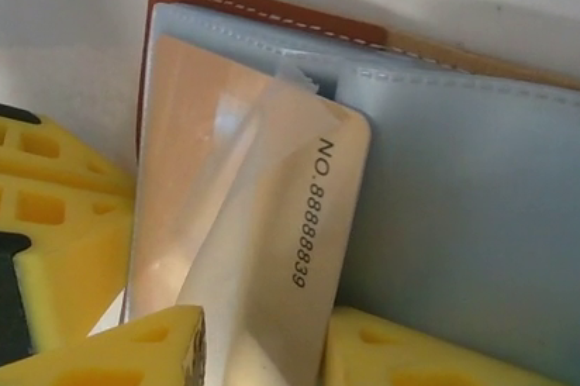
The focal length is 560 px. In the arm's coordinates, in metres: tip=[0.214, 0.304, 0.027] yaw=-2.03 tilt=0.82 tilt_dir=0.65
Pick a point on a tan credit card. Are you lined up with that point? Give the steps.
Tan credit card: at (252, 165)
Where the gripper would land if lowered straight down: (262, 331)
Error right in the image ≈ 0.000 m
Error up in the image ≈ 0.029 m
Image right, in the arm's axes = (cos(yaw), sin(yaw)) = (cos(-2.03), sin(-2.03)) = (-0.443, -0.896)
Image up, in the arm's axes = (-sin(yaw), cos(yaw)) = (0.896, -0.443)
Move = error right × image right + error up × image up = 0.000 × (-0.443, -0.896) + 0.029 × (0.896, -0.443) = (0.026, -0.013) m
New position = tip + move = (0.214, 0.304) + (0.026, -0.013) = (0.240, 0.291) m
Distance to move = √(0.026² + (-0.013)²) = 0.029 m
Lined up (within 0.02 m)? 0.029 ≥ 0.02, so no
